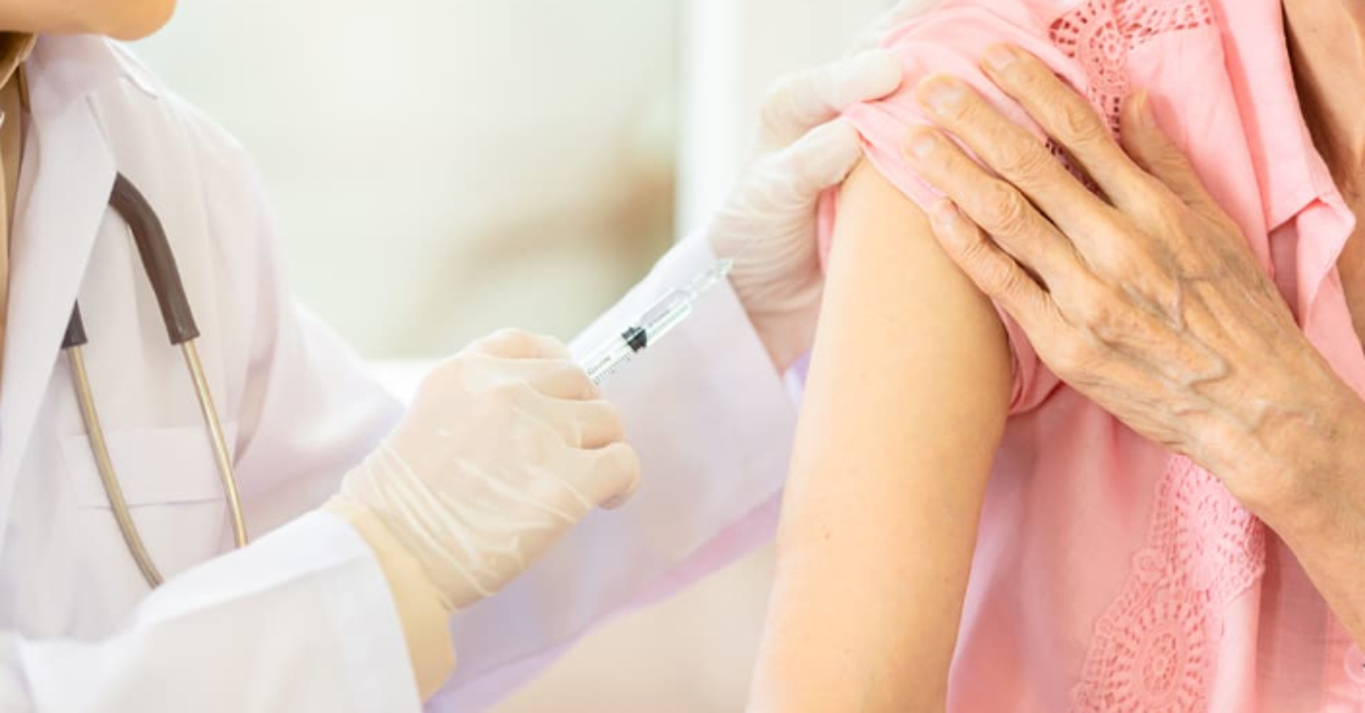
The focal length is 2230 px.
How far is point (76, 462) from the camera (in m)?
0.793
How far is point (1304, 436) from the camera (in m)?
0.730
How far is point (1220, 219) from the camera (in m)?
0.752
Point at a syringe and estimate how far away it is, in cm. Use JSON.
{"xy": [655, 324], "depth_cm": 84.7}
